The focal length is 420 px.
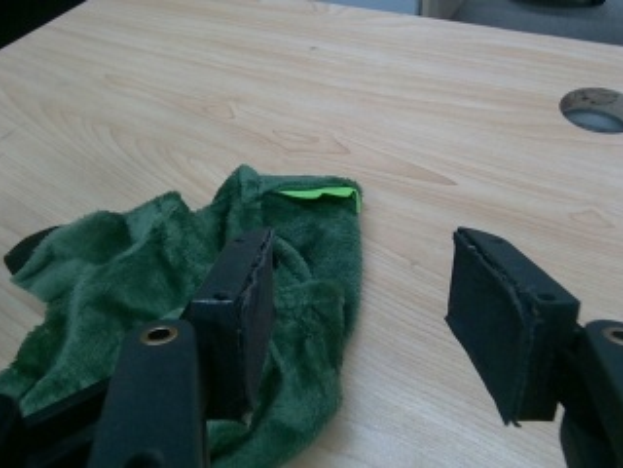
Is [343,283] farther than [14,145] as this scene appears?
No

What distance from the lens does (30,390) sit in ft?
0.569

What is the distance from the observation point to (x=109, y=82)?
0.378 metres

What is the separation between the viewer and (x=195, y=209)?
0.869 feet

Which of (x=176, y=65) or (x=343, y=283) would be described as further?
(x=176, y=65)

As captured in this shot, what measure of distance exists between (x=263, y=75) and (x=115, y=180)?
14.5 centimetres

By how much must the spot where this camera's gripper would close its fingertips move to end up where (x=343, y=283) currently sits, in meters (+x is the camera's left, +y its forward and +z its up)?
(-0.003, 0.089, -0.017)

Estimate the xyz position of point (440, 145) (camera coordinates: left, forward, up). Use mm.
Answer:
(-83, 269, 57)

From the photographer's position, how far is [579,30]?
4.336 ft

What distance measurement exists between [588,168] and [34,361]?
0.302m

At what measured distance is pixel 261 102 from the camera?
326mm

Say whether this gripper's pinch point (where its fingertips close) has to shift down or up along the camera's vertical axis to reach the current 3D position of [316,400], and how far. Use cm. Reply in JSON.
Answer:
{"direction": "down", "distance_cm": 5.2}

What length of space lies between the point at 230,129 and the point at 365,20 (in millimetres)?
177

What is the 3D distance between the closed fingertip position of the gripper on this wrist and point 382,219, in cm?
13.0

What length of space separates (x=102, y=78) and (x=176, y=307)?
27.8 centimetres

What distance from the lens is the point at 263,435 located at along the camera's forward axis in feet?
0.479

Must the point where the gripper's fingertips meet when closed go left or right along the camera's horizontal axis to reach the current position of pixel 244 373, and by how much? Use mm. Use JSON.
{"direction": "left", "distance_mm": 25}

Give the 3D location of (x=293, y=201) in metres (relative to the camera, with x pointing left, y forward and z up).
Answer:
(0.010, 0.225, 0.017)

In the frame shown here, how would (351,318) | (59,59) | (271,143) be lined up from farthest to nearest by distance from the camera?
1. (59,59)
2. (271,143)
3. (351,318)

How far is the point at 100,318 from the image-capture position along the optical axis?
0.614ft

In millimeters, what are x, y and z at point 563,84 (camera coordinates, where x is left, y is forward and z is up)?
(-177, 289, 105)

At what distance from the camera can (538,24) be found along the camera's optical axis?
1.376 m

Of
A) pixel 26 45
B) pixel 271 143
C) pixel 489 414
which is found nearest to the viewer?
pixel 489 414

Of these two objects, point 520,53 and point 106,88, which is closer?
point 520,53

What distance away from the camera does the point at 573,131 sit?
0.260m

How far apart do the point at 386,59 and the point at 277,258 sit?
0.217m

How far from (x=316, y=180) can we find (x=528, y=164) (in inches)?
5.06
